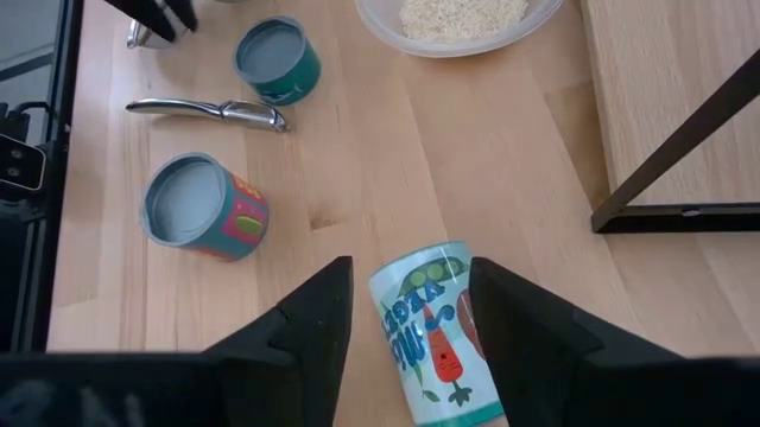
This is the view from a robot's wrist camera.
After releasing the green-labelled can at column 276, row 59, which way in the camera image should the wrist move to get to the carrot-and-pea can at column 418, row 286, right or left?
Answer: right
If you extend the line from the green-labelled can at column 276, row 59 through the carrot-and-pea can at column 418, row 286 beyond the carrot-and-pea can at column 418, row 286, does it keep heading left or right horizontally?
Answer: right
